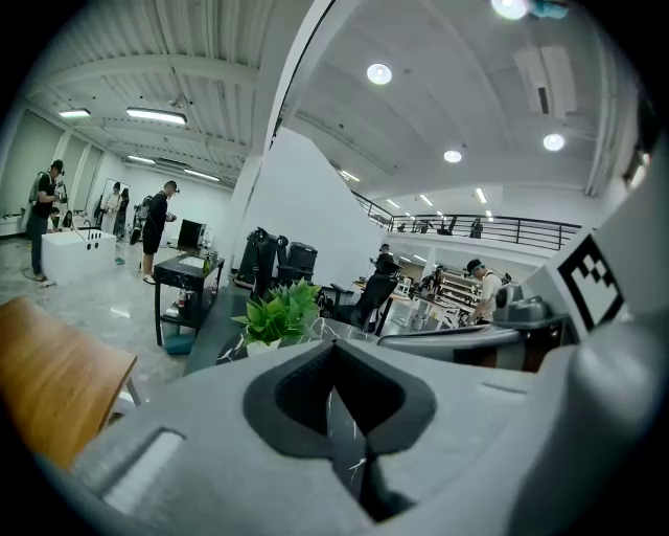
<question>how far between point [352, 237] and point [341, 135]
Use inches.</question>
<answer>Around 174.5 inches.</answer>
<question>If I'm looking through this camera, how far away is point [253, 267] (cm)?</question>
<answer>Around 264.6 centimetres.</answer>
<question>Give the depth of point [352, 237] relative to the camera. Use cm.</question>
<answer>Around 443.2 centimetres.</answer>
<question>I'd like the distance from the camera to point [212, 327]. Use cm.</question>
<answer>Around 140.6 centimetres.</answer>
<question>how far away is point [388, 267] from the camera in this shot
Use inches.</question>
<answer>Around 59.5 inches.</answer>
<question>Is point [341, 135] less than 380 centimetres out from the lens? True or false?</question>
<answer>False.</answer>
